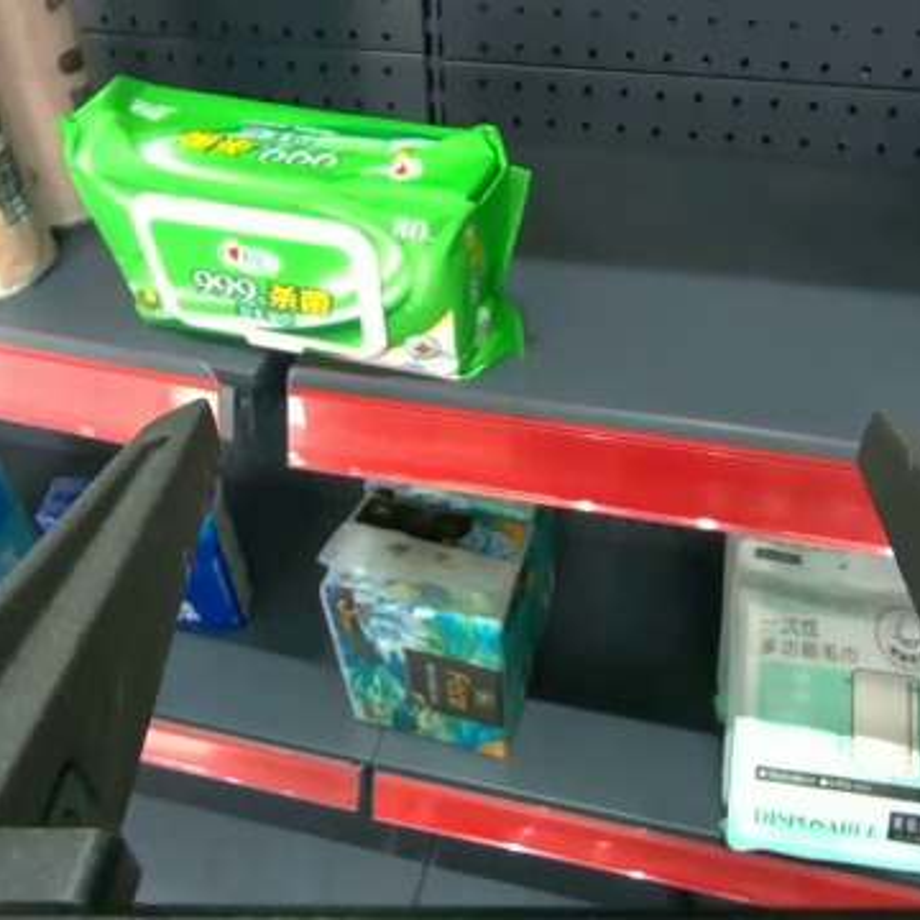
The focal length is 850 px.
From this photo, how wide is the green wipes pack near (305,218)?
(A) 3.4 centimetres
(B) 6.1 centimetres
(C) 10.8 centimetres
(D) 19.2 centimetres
C
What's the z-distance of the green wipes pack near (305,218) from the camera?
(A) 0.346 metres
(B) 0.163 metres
A
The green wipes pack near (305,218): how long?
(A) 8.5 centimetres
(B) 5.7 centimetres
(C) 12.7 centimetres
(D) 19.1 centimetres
D
